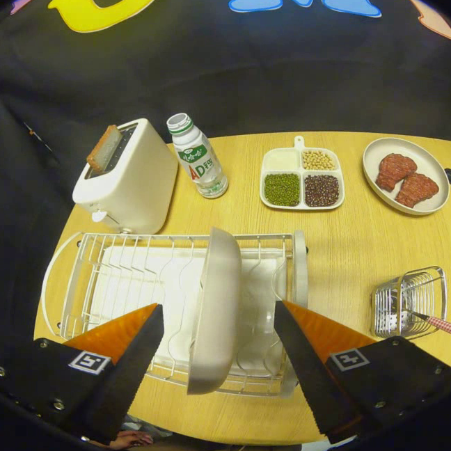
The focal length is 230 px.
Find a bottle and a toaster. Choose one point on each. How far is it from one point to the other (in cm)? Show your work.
Bottle: pixel (197, 155), depth ≈ 34.6 cm
Toaster: pixel (127, 176), depth ≈ 32.8 cm
Difference in the image plane ≈ 11.4 cm
Depth difference = 34.6 - 32.8 = 1.8 cm
Distance = √(difference in the image plane² + depth difference²) = √(11.4² + 1.8²) = 11.5 cm
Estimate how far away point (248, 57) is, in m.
0.38
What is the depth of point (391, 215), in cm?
33.6
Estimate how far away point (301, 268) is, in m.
0.21
